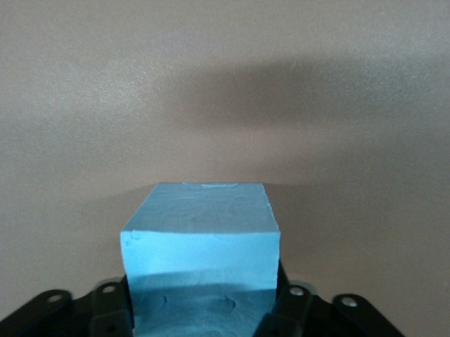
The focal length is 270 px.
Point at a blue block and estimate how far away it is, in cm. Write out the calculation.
Location: (200, 242)
Opposite edges: (123, 260), (278, 260)
Apparent size = 278 - 123 = 155 px
Real size ≈ 6.1 cm
Depth = focal length × real size / apparent size = 270 × 6.1 / 155 = 10.6 cm
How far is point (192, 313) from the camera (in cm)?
11.5
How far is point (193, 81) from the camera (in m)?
0.14
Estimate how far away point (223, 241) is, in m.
0.11
